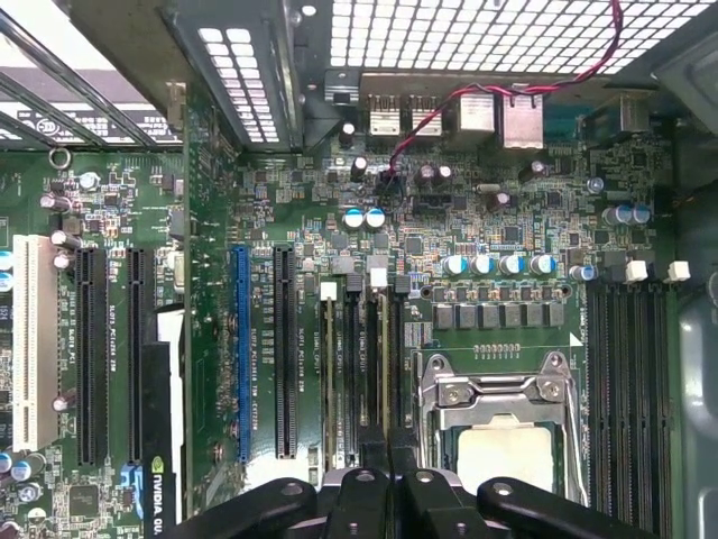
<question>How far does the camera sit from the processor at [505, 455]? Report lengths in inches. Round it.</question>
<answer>8 in</answer>
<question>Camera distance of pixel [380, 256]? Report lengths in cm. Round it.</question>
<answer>20 cm</answer>
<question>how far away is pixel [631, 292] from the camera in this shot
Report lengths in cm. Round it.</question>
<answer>21 cm</answer>
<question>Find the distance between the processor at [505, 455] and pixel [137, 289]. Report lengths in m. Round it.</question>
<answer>0.18 m</answer>
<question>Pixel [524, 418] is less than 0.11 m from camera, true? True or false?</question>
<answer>false</answer>
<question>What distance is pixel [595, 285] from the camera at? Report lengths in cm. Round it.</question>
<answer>21 cm</answer>
